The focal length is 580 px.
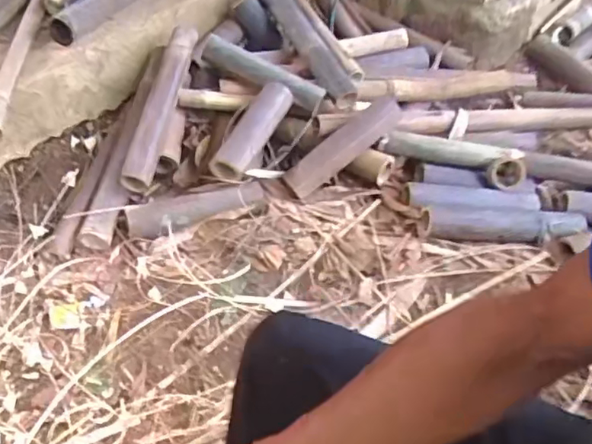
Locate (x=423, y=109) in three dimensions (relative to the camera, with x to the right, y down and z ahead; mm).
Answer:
(341, -306, 1596)

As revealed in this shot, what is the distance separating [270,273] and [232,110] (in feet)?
1.63

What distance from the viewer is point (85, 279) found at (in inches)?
46.80

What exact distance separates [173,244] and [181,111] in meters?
0.39

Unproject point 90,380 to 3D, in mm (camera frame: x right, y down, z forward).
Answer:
(-372, 287, 1019)

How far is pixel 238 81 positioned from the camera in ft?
4.94

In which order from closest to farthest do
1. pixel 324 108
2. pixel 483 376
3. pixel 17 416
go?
pixel 483 376
pixel 17 416
pixel 324 108

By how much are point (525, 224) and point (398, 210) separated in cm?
27.6

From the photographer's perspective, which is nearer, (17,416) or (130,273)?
(17,416)

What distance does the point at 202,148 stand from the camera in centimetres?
140.3

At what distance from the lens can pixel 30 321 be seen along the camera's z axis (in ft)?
3.60

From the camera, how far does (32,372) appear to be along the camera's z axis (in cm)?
102.3

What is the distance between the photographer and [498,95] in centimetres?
171.0

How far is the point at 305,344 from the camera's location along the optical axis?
22.32 inches

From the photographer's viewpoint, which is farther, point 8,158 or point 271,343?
point 8,158

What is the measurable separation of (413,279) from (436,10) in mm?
1044

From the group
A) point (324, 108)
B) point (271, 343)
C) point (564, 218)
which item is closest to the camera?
point (271, 343)

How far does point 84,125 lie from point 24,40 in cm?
25.2

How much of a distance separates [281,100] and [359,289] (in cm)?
51.3

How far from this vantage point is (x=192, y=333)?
3.655 ft

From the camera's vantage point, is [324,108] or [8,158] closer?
[8,158]

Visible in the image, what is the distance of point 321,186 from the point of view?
142.4cm

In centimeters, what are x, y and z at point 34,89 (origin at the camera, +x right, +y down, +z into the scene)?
(-60.9, -30.9, 128.0)
